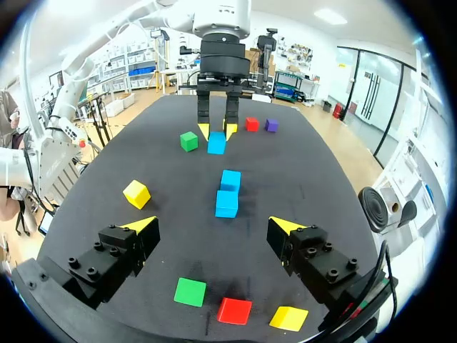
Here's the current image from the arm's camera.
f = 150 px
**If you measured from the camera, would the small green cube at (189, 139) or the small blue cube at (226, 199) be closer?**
small blue cube

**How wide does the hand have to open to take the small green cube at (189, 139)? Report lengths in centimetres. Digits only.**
4.1

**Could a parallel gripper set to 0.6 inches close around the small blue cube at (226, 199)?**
no

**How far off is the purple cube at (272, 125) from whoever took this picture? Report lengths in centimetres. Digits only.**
42.0

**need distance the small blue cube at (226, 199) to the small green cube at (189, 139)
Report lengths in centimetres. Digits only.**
16.7

